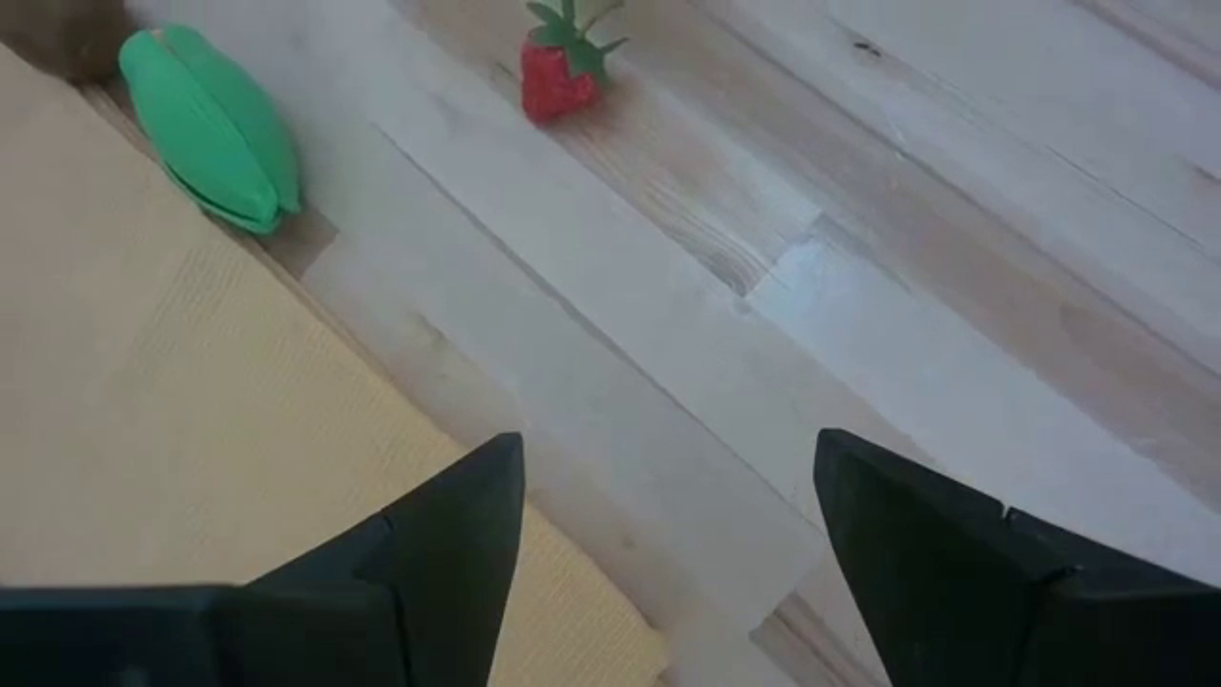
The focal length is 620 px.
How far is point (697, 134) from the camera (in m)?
0.24
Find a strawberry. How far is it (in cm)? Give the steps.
Location: (565, 79)
Opposite edges: (521, 62), (603, 62)
Size in pixels = 603 - 521 = 82 px
Real size ≈ 3.0 cm
Depth = focal length × real size / size in pixels = 620 × 3.0 / 82 = 22.7 cm
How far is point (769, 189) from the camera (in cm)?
23.1
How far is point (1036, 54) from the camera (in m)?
0.22
